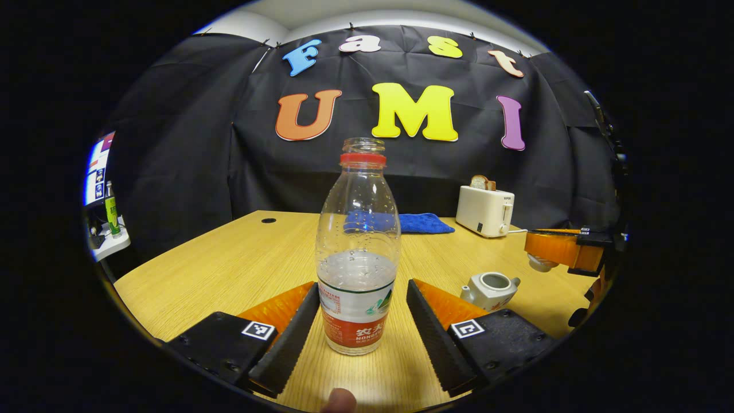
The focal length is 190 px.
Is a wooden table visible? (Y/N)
Y

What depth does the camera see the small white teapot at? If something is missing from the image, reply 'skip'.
~153mm

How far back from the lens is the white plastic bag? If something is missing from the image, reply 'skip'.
skip

